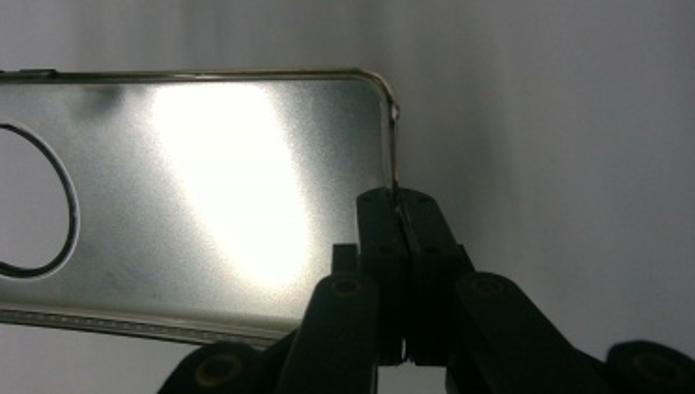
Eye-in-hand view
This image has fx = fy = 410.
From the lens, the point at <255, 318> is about 11.5 centimeters away.
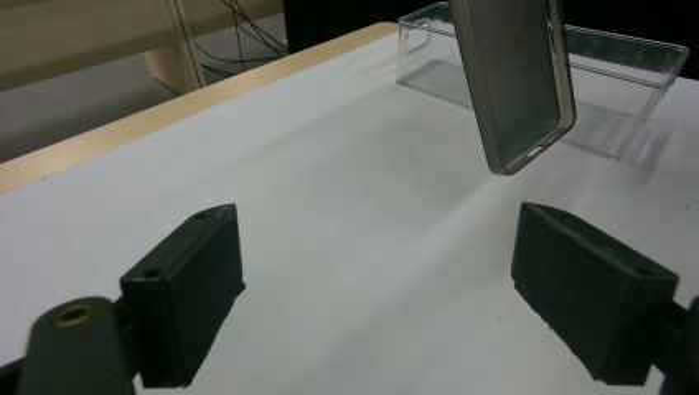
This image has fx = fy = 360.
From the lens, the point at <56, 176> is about 31.4 centimeters away.
